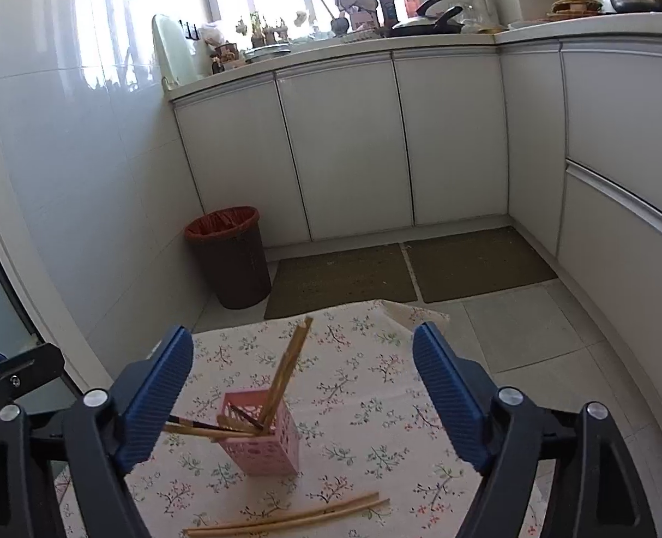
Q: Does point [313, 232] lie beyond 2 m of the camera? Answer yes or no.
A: no
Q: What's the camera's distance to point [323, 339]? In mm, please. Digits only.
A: 556
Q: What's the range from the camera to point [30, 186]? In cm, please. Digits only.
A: 45.0
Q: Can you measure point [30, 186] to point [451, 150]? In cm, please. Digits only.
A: 124.2
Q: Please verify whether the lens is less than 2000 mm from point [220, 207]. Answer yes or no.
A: yes
